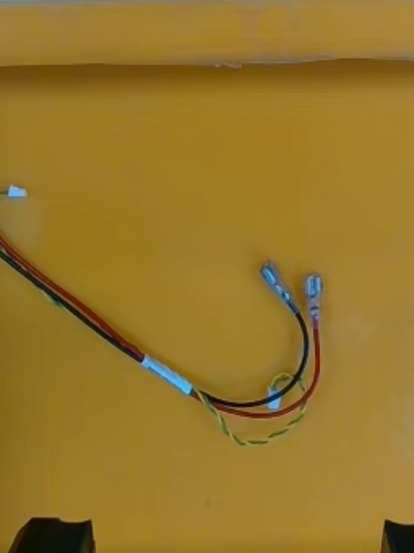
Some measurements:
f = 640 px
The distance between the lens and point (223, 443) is 29.1 centimetres.
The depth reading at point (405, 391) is 27.5 centimetres.
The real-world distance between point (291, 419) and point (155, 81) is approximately 15.4 centimetres.
